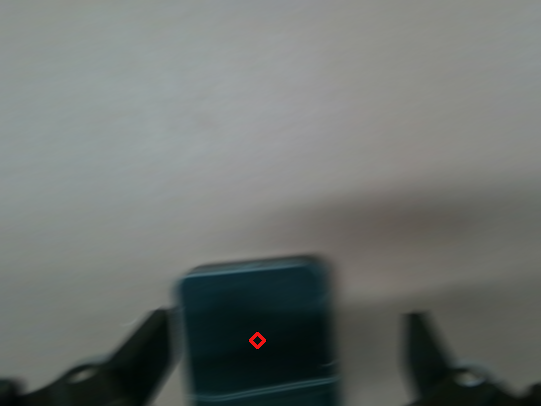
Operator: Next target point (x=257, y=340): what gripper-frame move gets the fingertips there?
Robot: left 1.8 cm, down 1.9 cm, forward 1.8 cm
